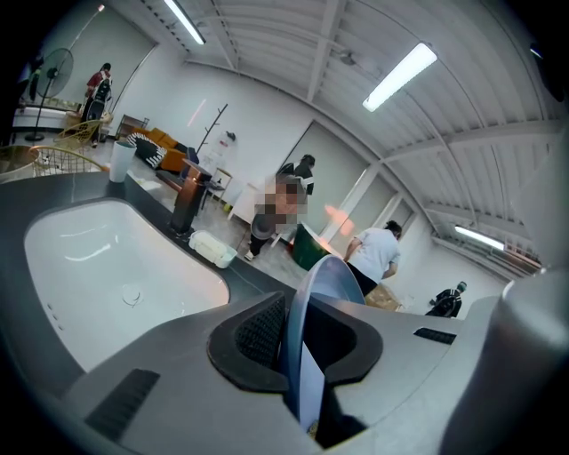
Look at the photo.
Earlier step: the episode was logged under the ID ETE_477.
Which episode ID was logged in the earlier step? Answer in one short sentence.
The logged episode ID was ETE_477.
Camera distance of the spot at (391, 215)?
2.9 meters
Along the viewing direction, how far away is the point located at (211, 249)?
0.3 meters
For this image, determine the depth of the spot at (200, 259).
0.3 meters
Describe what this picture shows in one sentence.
A tilted wide-angle view shows a gripper holding a round bluish plate beside a white sink set in a dark countertop, with several people in a large white room behind.
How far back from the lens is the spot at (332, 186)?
2.7 meters
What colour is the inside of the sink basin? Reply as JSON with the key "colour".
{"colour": "white"}
